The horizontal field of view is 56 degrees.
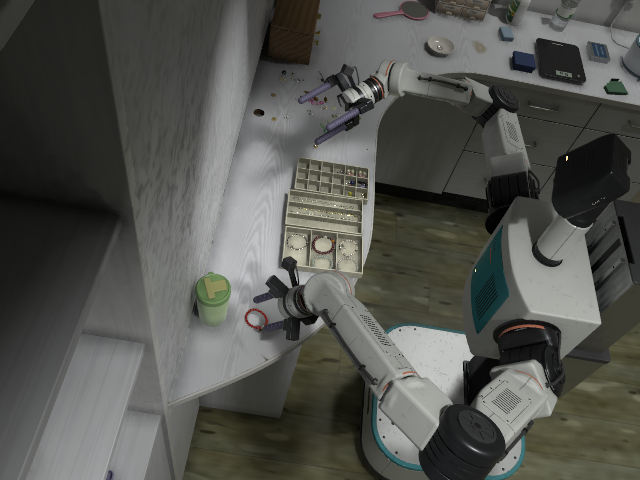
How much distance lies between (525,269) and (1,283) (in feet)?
3.26

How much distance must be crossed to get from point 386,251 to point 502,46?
928mm

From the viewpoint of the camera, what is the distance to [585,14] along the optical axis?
2.43 metres

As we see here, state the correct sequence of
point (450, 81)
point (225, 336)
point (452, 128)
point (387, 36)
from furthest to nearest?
point (452, 128)
point (387, 36)
point (450, 81)
point (225, 336)

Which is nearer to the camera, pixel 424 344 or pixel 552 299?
pixel 552 299

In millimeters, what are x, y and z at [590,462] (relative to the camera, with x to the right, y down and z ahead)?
(975, 802, 2181)

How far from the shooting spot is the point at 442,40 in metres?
2.21

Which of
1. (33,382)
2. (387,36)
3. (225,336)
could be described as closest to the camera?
(33,382)

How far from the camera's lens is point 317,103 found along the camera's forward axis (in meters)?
1.93

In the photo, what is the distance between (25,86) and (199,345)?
91.5 centimetres

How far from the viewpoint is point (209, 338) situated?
4.635 feet

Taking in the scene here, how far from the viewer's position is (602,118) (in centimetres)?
228.9

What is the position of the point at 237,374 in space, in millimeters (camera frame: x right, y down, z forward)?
(-187, 305, 1373)

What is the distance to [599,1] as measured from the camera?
2376mm

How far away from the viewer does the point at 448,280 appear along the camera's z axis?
8.359 ft

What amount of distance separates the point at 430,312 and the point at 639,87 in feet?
3.78

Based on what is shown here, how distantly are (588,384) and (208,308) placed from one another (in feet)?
5.57

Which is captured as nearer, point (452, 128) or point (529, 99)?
point (529, 99)

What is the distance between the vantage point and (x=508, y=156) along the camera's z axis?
61.01 inches

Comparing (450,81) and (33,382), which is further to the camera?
(450,81)

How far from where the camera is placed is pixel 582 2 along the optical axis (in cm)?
238.6

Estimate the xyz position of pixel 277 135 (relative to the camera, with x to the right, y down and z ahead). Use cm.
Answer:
(-12.8, -31.5, 182.4)

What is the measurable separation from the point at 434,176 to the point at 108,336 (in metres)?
1.90
